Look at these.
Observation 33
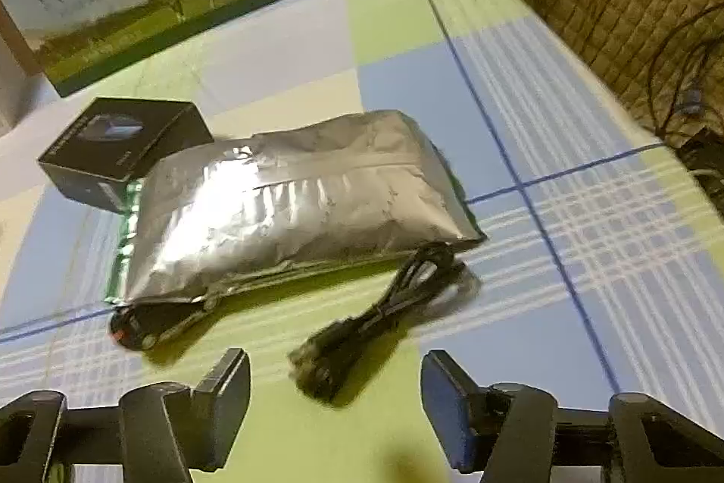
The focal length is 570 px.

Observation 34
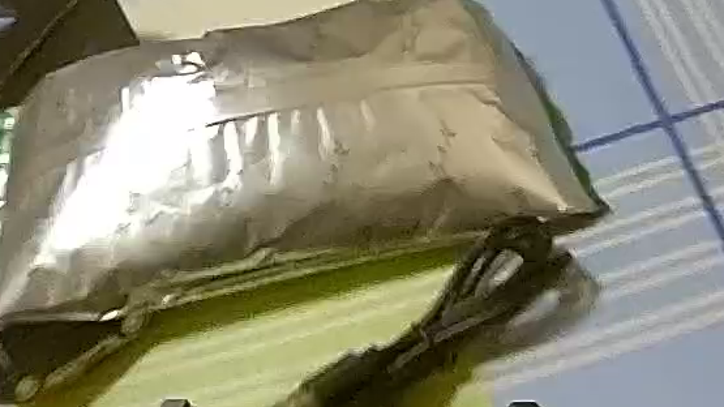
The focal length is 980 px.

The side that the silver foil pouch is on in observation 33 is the left.
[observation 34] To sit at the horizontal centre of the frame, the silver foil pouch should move right.
